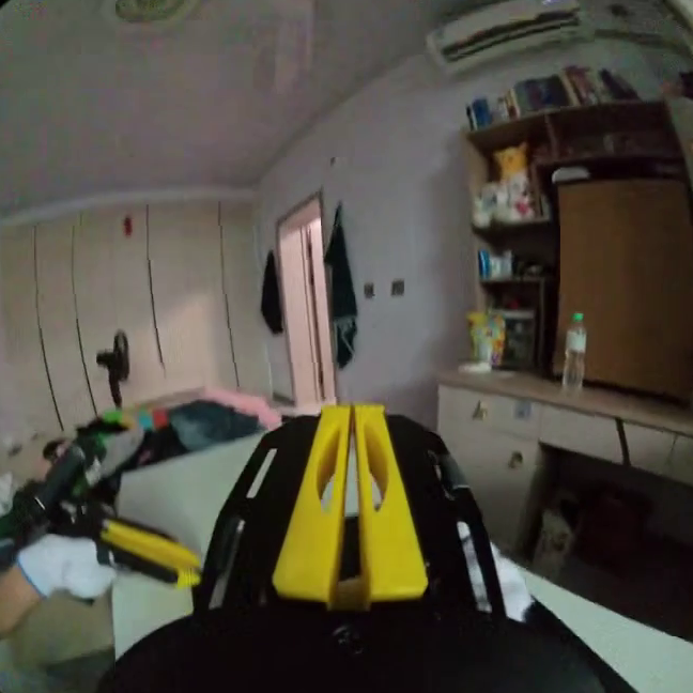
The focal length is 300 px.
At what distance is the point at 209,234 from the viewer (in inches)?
142.66

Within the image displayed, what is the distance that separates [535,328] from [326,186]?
2.13m

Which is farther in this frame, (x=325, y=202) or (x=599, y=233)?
(x=325, y=202)

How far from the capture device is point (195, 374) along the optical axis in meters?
3.75

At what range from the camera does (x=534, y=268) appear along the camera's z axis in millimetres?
1203

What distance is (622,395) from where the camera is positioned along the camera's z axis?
2.662ft

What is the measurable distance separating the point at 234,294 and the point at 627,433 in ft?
13.50

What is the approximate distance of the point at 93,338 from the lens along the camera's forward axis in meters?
2.96

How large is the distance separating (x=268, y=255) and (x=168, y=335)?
160.0 cm

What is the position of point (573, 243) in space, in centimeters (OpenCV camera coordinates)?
(88.4, -45.5, 98.4)

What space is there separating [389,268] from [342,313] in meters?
0.66

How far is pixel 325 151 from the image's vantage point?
2.48 m

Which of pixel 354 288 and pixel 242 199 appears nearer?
pixel 354 288

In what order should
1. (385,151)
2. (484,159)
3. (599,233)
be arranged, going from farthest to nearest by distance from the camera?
(385,151) → (484,159) → (599,233)

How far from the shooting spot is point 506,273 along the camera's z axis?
1.37 m

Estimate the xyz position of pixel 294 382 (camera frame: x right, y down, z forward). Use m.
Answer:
(-0.640, 0.424, 3.675)

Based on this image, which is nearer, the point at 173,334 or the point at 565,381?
the point at 565,381

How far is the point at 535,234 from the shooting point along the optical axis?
1264mm

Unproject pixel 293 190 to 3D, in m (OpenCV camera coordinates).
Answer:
(-0.550, -1.633, 2.989)

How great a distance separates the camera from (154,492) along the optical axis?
0.64 m

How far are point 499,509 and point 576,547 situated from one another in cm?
54.4

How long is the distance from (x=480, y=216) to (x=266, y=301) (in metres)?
2.95

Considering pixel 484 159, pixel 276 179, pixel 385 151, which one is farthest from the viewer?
pixel 276 179
